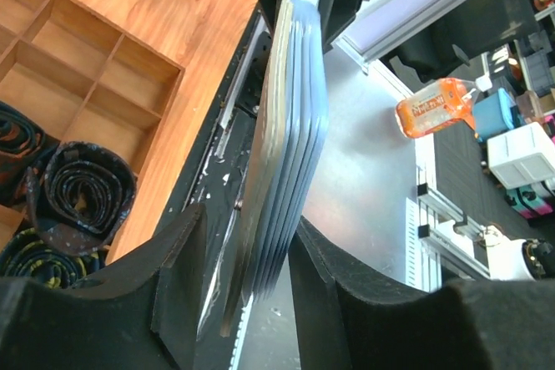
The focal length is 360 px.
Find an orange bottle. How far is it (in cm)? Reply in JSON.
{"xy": [440, 106], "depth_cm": 80.3}
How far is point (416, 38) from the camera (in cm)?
227.0
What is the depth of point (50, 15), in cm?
43.2
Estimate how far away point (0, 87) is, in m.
0.38
